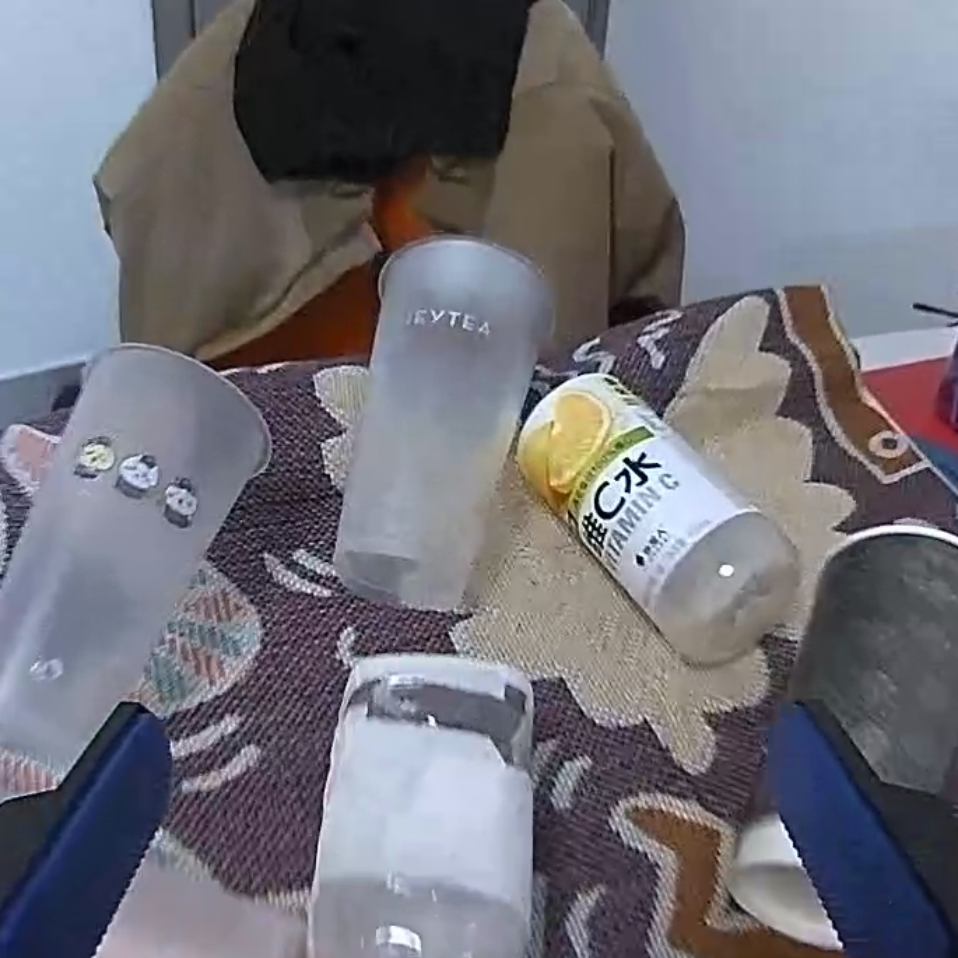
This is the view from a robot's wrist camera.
In the camera image, the plastic bottle at x=702, y=564 is present on which side of the frosted cup at x=462, y=330: right or left? right
When the plastic bottle at x=702, y=564 and the frosted cup at x=462, y=330 are slid together sideways, which edge of the plastic bottle at x=702, y=564 makes contact, left or right? left
